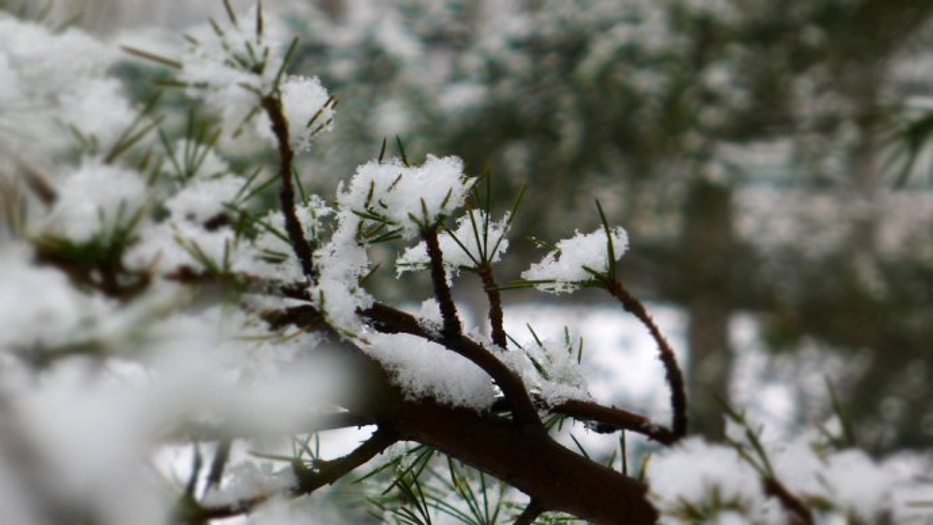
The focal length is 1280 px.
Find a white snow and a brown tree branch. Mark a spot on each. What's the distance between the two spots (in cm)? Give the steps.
White snow: pixel (407, 191), depth ≈ 55.1 cm
Brown tree branch: pixel (300, 487), depth ≈ 56.4 cm
Difference in the image plane ≈ 13.8 cm
Depth difference = 56.4 - 55.1 = 1.3 cm
Distance = √(difference in the image plane² + depth difference²) = √(13.8² + 1.3²) = 13.9 cm
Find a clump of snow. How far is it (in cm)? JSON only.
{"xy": [392, 207], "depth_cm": 55.1}
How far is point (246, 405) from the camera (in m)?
0.547
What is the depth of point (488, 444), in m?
0.573
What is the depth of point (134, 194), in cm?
50.9
